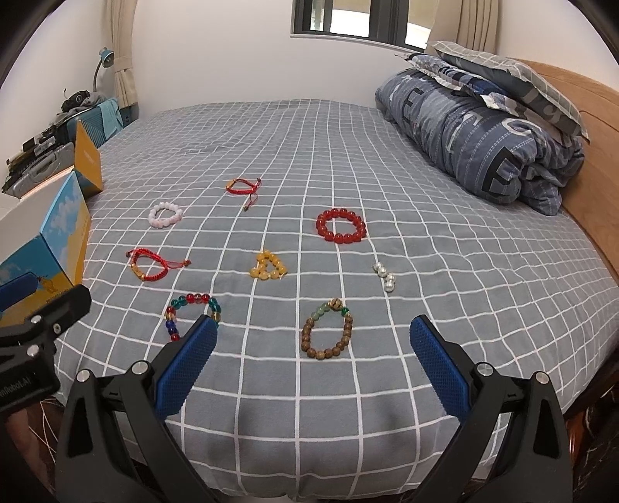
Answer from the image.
Query: Now find how far the surface at column 194, row 167 is from the surface at column 359, row 341. Give it in centimetres.
Result: 56.1 cm
Query: Now find how far the surface at column 253, row 94 is from the surface at column 234, row 279. Give it in centimetres.
Result: 117.2 cm
Query: Now find how far the surface at column 338, row 343 is from the surface at column 125, row 182. Give it in centimetres.
Result: 64.0 cm
Query: camera-to-surface at column 125, row 182 minus camera-to-surface at column 320, row 213? Give it in centimetres.
Result: 8.7 cm
Query: Tell me if the surface at column 194, row 167 is farther away than the surface at column 253, row 94.
Result: nope
Query: Along the viewing direction, how far away is the surface at column 359, row 341? Give it in centimetres.
Result: 21.5 cm
